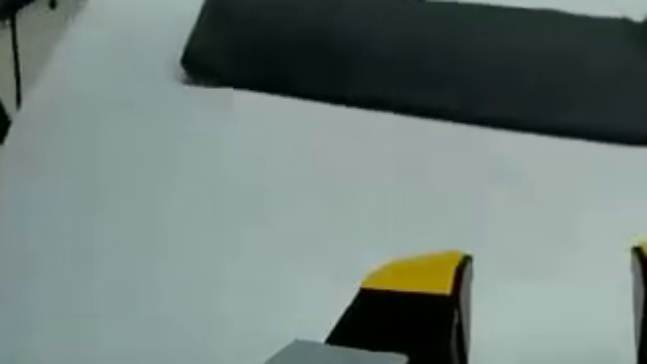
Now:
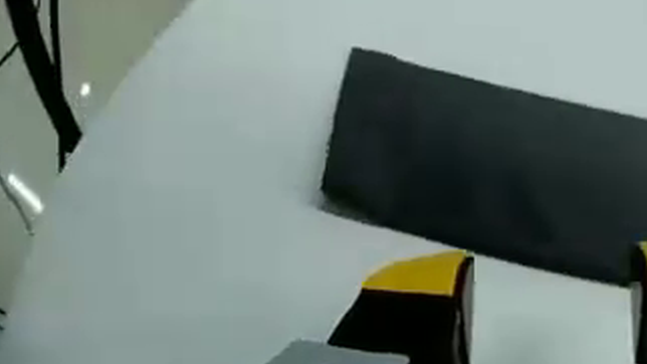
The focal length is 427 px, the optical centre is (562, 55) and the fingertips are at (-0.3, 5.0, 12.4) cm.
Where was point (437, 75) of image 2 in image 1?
out of view
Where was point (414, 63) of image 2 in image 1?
out of view
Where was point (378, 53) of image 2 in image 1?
out of view
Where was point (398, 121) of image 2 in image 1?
[247, 25]
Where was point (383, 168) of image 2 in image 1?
[236, 53]
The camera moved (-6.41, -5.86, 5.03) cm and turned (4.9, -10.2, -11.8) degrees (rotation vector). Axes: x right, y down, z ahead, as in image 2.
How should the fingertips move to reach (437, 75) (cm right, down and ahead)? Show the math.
Match in image 1: out of view, so can't triangulate
Estimated depth ≈ 20.4 cm
Right of the camera ≈ -6.2 cm
Down from the camera ≈ 1.0 cm
From the fingertips = (right, down, depth) - fingertips = (-6.2, 1.0, 20.4) - (-0.3, 5.0, 12.4) = (-5.9, -4.0, 8.0) cm
Is that point where the fingertips would close? no
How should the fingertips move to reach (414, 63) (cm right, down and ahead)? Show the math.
Match in image 1: out of view, so can't triangulate
Estimated depth ≈ 20.5 cm
Right of the camera ≈ -7.4 cm
Down from the camera ≈ 0.4 cm
From the fingertips = (right, down, depth) - fingertips = (-7.4, 0.4, 20.5) - (-0.3, 5.0, 12.4) = (-7.1, -4.6, 8.1) cm
Is that point where the fingertips would close? no
